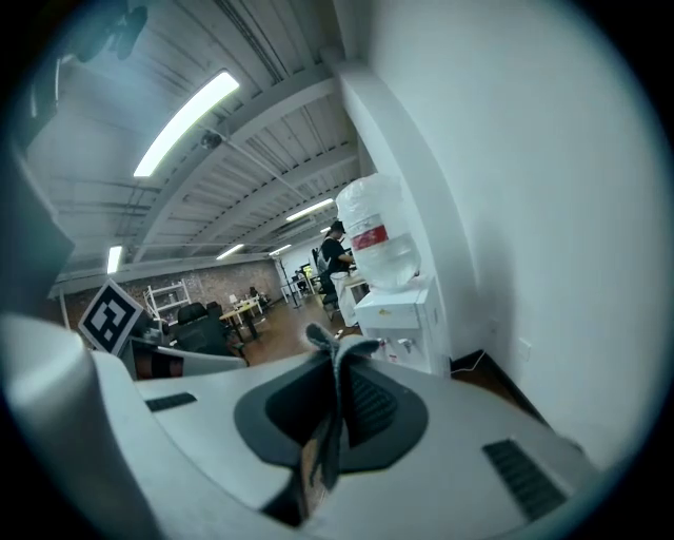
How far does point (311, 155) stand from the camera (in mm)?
2499

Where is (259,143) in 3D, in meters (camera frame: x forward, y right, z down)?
(1.770, -1.102, -1.763)

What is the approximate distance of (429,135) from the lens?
69.6 cm

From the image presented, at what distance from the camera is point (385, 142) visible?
0.816m

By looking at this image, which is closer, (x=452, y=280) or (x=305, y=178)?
(x=452, y=280)

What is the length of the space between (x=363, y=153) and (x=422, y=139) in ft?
5.789

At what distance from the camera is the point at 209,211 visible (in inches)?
103.93

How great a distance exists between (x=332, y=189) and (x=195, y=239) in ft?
12.453

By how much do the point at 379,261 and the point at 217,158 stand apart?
2.050m

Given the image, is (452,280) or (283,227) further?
(283,227)

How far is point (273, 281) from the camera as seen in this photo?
5.105 meters

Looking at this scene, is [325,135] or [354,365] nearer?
[354,365]

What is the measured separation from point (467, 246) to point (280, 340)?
2.946 metres

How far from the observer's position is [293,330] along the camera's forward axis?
2.905m

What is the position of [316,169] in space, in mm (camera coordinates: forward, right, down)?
(2605, -386, -1812)

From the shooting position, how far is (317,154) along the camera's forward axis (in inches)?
99.57

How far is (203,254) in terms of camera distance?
12.971 feet

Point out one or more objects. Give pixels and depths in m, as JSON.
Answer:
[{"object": "grey cloth", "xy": [323, 343], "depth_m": 0.096}]
